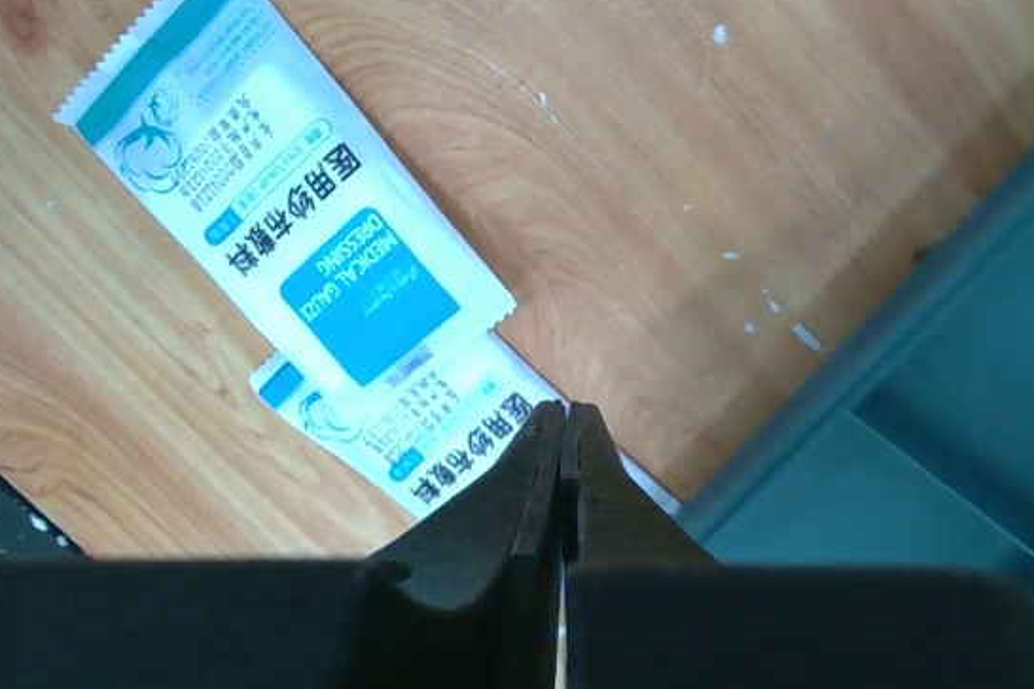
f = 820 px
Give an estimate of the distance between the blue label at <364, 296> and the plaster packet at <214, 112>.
Approx. 5.3 centimetres.
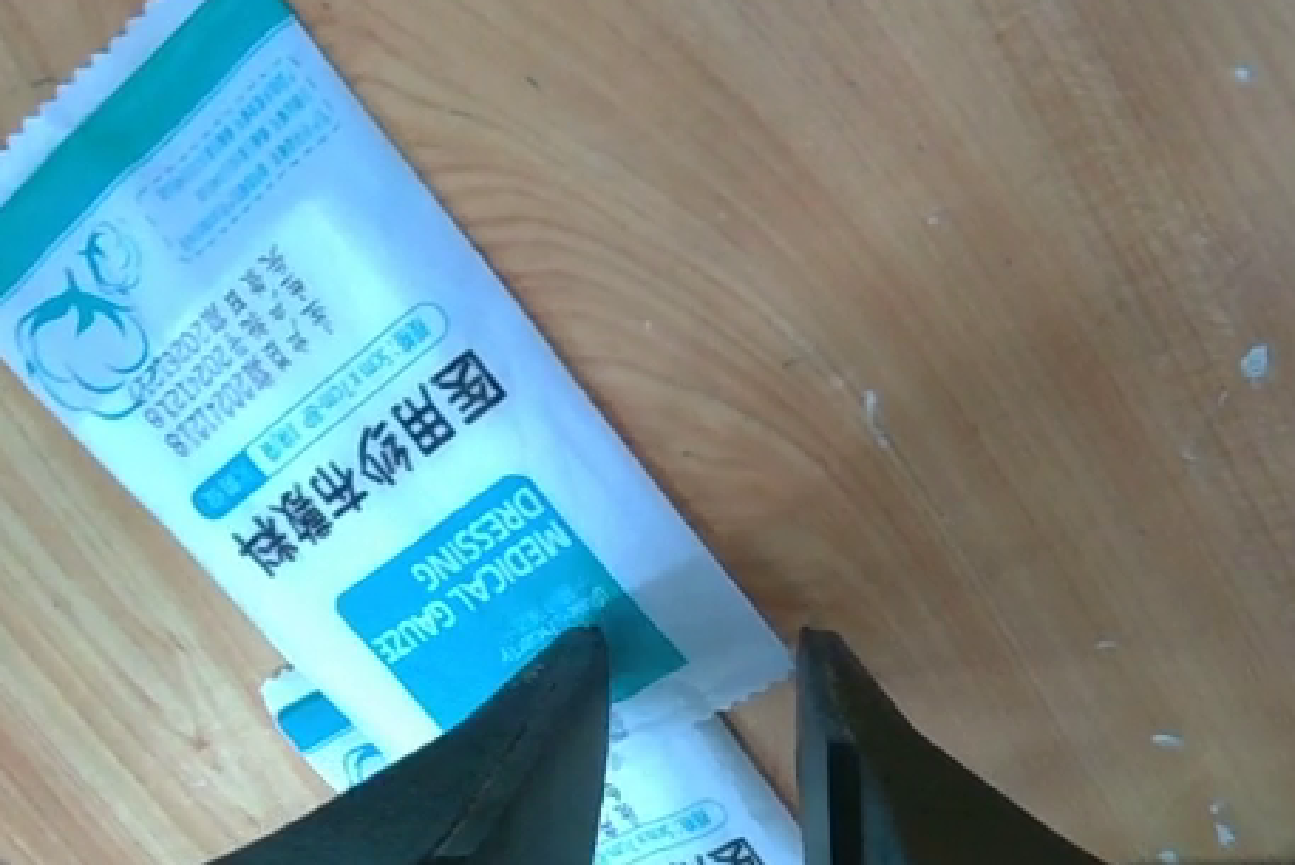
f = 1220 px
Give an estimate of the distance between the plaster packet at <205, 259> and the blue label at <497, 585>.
Approx. 5.2 centimetres.
